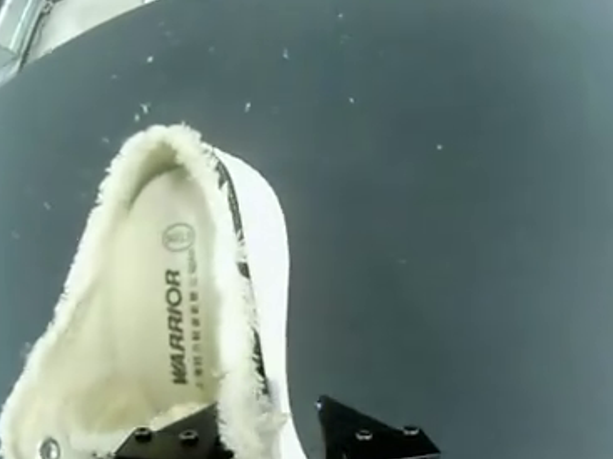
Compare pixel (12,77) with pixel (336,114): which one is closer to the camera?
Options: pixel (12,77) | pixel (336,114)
pixel (336,114)
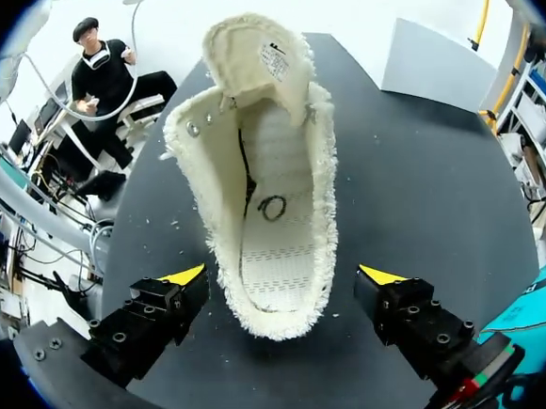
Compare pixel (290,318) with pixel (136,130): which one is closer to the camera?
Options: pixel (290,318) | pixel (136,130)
pixel (290,318)
